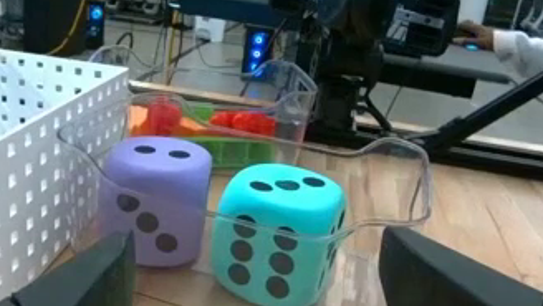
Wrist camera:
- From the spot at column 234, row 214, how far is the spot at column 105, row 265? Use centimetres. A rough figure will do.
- roughly 30 centimetres
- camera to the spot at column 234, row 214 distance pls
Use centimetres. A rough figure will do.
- The spot at column 234, row 214 sits about 38 centimetres away.
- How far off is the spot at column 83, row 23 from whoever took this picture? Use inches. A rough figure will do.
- Somewhere near 183 inches.
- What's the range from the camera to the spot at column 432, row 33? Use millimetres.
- The depth is 564 millimetres.
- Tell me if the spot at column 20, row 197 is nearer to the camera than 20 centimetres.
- No.
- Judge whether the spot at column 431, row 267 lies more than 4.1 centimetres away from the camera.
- Yes.
